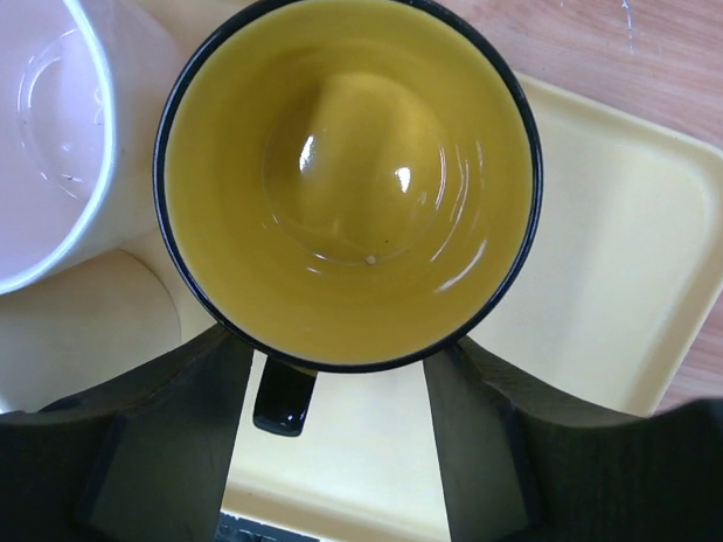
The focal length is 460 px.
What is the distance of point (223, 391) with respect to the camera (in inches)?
4.51

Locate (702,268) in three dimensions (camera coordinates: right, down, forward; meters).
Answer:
(0.144, -0.001, 0.191)

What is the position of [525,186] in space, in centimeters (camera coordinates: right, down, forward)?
(3.6, -1.9, 9.9)

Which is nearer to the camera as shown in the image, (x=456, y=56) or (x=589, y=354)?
(x=456, y=56)

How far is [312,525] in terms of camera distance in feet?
0.73

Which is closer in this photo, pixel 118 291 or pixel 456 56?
pixel 456 56

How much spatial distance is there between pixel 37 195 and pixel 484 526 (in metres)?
0.18

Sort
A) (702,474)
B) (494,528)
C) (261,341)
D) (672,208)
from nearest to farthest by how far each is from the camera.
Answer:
(702,474) < (494,528) < (261,341) < (672,208)

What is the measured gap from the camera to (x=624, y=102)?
180 millimetres

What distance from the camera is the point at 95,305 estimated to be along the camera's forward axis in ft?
0.50

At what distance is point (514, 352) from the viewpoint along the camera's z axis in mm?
204

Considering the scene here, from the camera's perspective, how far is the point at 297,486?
223 mm

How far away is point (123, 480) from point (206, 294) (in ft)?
0.14

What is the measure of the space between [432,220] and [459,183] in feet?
0.04

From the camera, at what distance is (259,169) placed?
0.13m

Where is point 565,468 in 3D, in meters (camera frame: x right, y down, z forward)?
(0.023, 0.022, 0.051)

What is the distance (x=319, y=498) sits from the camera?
224 millimetres

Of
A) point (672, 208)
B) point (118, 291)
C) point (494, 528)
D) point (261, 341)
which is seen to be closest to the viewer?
point (494, 528)

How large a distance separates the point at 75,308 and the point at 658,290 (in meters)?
0.23

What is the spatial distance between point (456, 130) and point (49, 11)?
0.15 meters

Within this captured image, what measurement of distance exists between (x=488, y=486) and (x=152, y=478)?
0.06 metres

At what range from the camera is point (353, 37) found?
0.11 m
